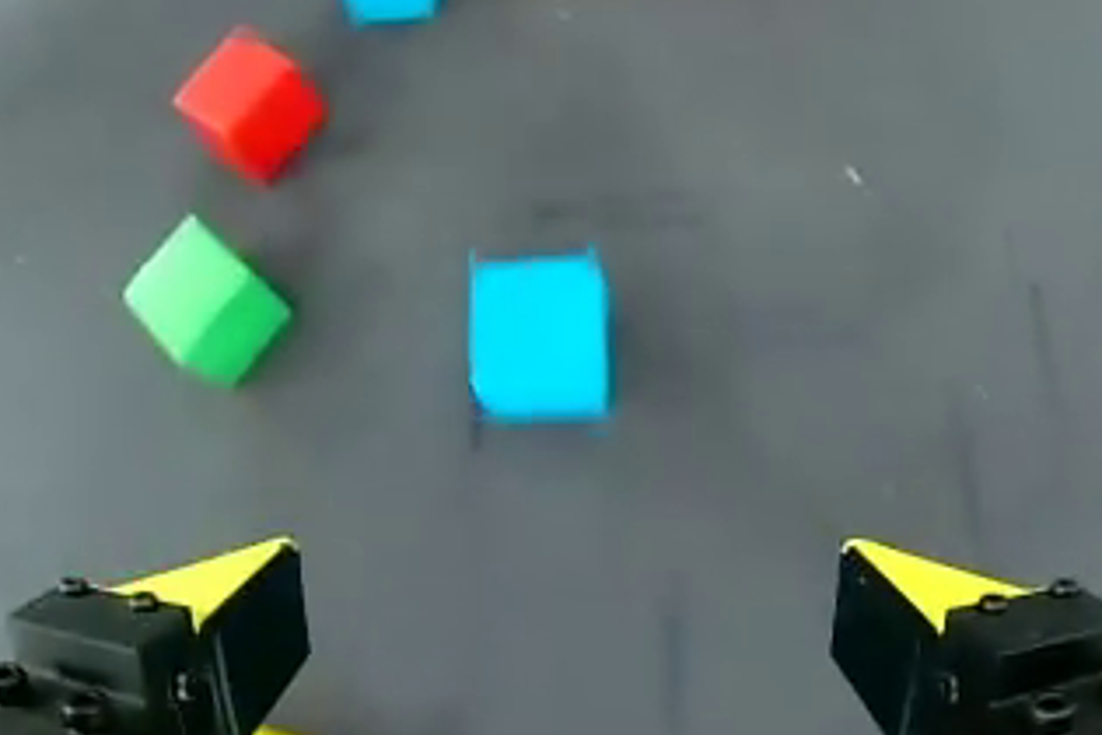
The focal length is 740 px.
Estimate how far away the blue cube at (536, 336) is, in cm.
16.4
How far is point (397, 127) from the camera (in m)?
0.221
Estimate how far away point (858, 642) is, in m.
0.095
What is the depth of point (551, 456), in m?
0.184
